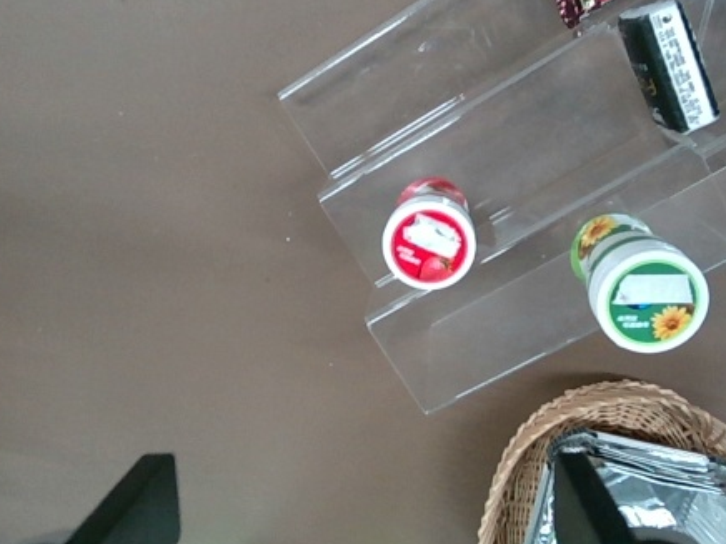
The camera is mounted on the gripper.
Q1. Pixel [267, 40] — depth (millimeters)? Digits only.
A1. 515

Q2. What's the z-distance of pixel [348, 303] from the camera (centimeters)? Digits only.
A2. 58

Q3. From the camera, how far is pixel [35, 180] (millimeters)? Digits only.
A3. 580

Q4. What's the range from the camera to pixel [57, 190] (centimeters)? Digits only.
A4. 58

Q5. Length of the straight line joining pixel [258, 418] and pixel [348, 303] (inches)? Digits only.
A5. 6

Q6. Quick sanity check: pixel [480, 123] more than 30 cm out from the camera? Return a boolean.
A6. true

